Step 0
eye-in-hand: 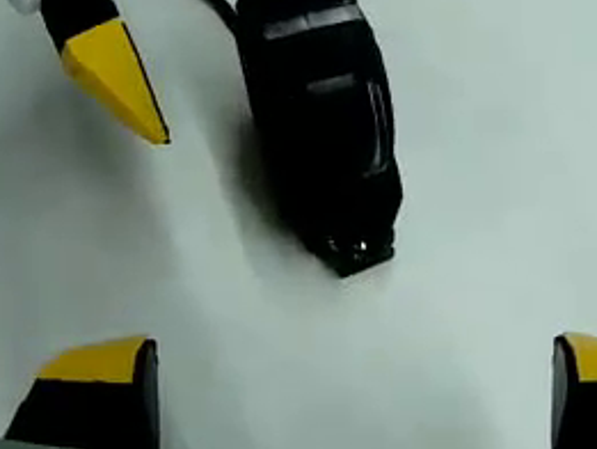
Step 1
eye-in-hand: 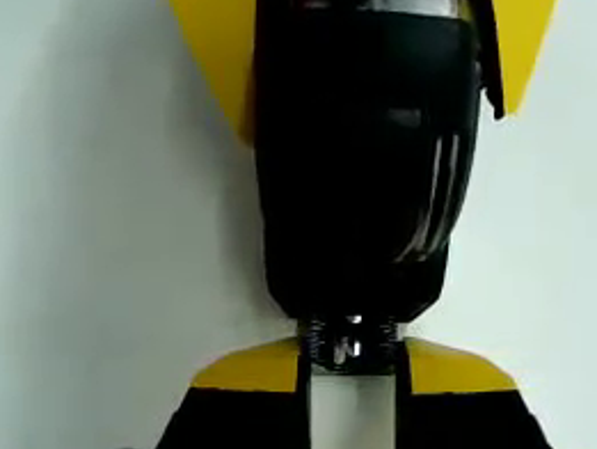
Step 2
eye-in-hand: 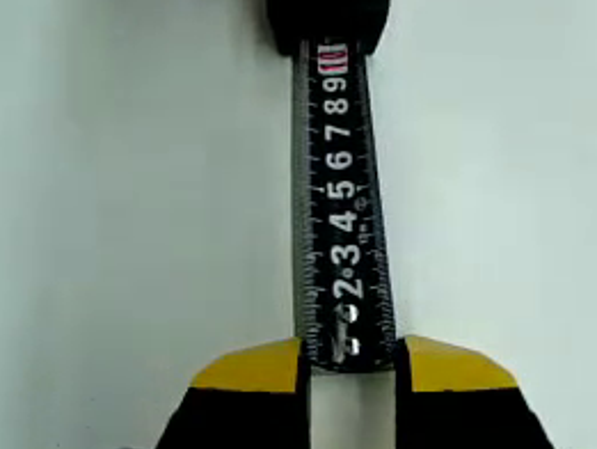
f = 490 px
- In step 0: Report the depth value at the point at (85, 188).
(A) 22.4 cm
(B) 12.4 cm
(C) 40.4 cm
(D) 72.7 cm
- A
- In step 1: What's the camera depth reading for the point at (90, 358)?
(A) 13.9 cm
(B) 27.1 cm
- A
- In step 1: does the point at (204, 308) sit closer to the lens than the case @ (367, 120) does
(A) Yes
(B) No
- B
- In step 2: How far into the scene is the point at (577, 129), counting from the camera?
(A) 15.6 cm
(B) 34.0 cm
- A
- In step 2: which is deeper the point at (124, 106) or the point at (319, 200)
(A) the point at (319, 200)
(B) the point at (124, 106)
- B
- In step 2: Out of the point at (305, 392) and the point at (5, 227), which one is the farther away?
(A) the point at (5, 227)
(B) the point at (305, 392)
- A
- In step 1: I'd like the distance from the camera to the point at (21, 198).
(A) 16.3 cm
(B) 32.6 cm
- A
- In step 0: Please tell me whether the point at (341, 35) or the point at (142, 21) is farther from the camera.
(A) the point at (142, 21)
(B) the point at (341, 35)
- A
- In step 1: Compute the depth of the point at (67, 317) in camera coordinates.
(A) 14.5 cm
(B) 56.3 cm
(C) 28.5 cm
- A
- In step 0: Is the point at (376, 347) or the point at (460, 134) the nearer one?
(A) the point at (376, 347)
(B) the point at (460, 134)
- A
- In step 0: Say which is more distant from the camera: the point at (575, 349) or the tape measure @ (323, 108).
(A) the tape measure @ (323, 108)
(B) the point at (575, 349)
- A
